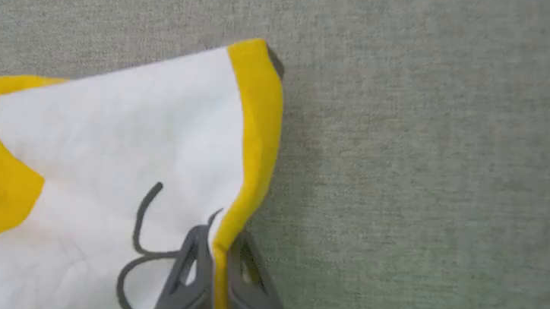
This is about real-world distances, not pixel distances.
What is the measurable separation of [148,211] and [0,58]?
0.099m

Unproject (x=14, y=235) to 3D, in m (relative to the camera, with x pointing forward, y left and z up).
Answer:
(0.103, 0.080, -0.025)

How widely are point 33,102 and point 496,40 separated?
13.9 centimetres

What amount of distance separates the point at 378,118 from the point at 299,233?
0.042m

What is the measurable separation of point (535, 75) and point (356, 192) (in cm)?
6.1

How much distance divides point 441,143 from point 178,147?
0.076 meters

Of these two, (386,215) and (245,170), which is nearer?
(245,170)

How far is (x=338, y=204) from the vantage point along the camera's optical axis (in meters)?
0.115

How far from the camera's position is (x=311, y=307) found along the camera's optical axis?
110mm

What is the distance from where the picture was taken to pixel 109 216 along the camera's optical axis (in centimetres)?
10.4

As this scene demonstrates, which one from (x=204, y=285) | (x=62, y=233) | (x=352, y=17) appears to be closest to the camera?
(x=204, y=285)

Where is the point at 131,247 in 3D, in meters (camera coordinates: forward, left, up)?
(0.101, 0.041, -0.027)

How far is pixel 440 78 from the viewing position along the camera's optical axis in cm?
12.1

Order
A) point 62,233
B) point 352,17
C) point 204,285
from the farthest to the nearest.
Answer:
point 352,17 > point 62,233 > point 204,285

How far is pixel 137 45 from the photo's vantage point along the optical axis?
5.25 inches

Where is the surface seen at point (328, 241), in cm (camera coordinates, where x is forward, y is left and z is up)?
(11.3, -1.6, -2.6)

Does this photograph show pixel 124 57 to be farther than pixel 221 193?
Yes

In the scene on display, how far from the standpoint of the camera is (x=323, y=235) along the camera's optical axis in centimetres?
11.3

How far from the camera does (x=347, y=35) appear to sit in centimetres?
12.7

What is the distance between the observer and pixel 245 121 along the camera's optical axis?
9.1cm

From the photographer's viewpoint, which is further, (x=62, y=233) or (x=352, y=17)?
(x=352, y=17)

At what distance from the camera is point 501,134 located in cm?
11.6

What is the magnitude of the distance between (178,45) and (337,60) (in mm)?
54
